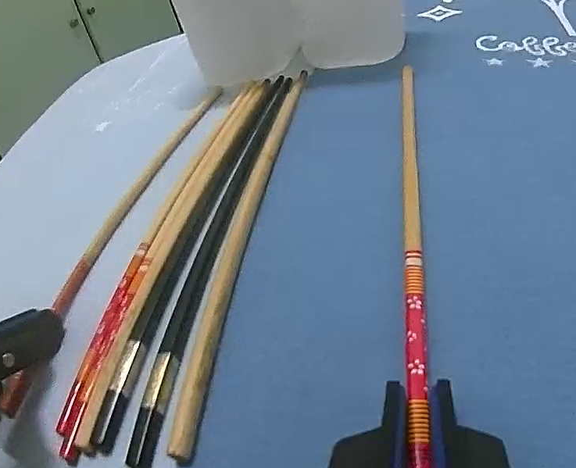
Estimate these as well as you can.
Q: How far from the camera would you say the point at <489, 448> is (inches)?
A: 3.3 in or so.
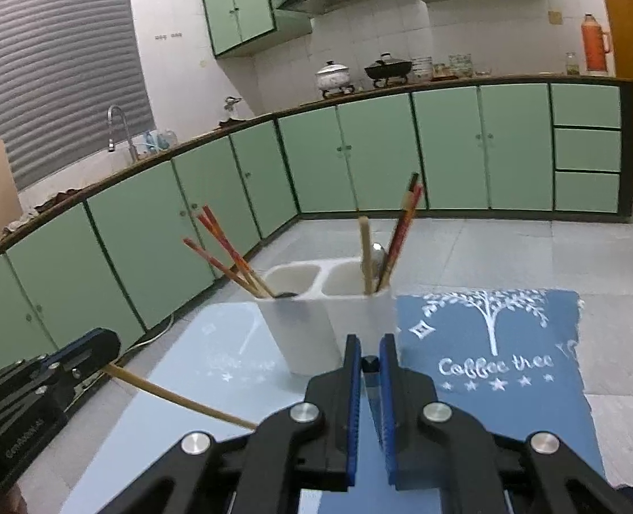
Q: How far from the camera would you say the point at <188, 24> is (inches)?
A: 80.6 in or so.
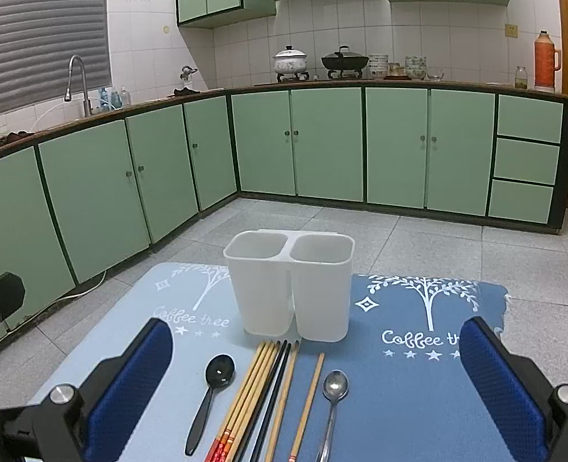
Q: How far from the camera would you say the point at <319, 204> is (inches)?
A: 88.0 in or so.
